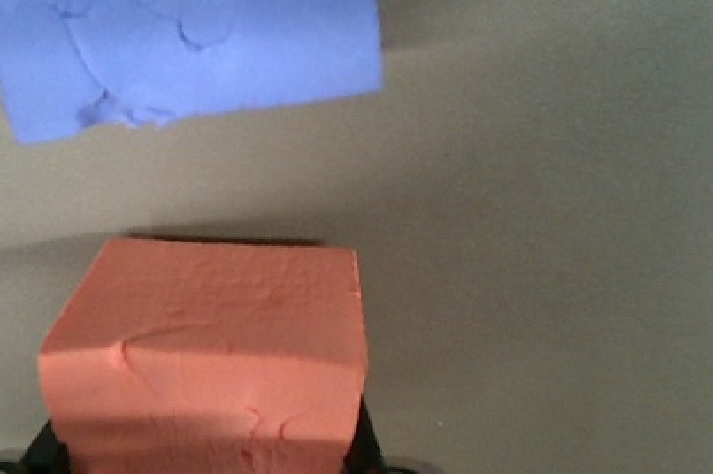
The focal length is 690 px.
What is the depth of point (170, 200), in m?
0.180
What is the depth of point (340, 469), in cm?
12.8
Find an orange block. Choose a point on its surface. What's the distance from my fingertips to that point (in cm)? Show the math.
Where the fingertips would meet: at (215, 445), depth ≈ 16.4 cm
Orange block: at (204, 365), depth ≈ 12.3 cm
Forward = object depth - fingertip depth = 12.3 - 16.4 = -4.1 cm
Right of the fingertips ≈ 0.1 cm
Down from the fingertips ≈ -3.0 cm
Total distance = √(forward² + right² + down²) = √((-4.1)² + 0.1² + (-3.0)²) = 5.1 cm
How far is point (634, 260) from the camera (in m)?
0.187
